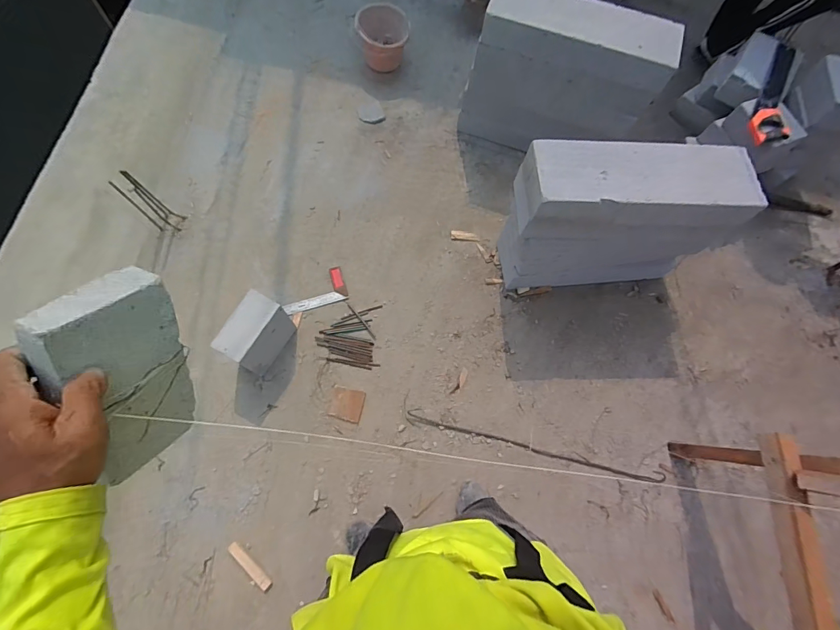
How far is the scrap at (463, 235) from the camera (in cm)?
155.6
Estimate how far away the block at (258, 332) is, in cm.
127.2
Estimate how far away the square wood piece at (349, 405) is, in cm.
133.1
